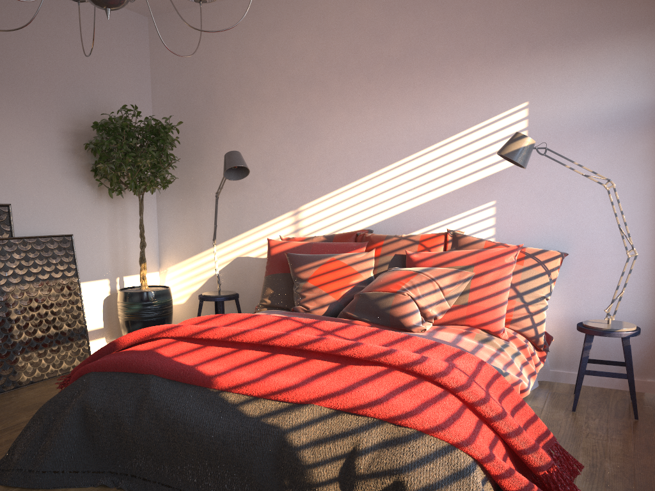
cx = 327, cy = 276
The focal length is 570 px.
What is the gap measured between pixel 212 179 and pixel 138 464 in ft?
9.95

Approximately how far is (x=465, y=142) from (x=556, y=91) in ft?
2.12

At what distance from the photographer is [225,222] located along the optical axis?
494 cm

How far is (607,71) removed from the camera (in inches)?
138

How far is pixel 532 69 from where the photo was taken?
3.69 meters

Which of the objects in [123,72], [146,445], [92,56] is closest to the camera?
[146,445]

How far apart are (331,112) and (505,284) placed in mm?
1979

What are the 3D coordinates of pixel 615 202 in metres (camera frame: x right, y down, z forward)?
(1.81, -0.47, 3.56)

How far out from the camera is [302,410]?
2.10m

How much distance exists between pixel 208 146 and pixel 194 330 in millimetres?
2738

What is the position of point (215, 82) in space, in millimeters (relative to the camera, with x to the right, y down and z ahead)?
(-952, -1655, 4832)

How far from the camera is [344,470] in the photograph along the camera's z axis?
6.45 ft

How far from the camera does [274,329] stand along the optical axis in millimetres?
2765

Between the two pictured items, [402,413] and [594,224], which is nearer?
[402,413]

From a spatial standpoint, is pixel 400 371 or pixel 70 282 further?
pixel 70 282

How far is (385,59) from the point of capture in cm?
413

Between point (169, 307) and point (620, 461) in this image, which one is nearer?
point (620, 461)

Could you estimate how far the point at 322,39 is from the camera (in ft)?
14.2

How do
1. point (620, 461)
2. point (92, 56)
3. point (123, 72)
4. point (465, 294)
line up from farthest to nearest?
point (123, 72) > point (92, 56) > point (465, 294) > point (620, 461)

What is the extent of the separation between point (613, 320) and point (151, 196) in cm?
393

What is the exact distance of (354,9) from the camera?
13.8ft

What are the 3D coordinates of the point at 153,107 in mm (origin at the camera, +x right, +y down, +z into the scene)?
(-1585, -1549, 5170)

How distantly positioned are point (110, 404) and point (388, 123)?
9.13 ft
